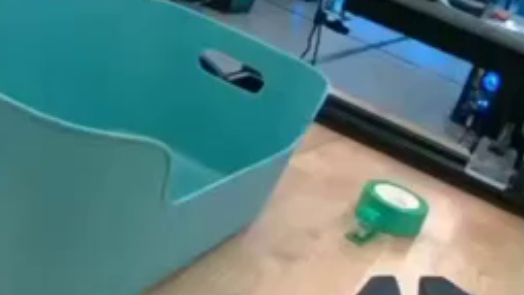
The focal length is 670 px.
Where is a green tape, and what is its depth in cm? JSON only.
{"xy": [390, 207], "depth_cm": 57.4}
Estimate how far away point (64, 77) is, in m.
0.496
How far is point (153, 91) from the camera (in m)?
0.565
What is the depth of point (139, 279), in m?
0.360
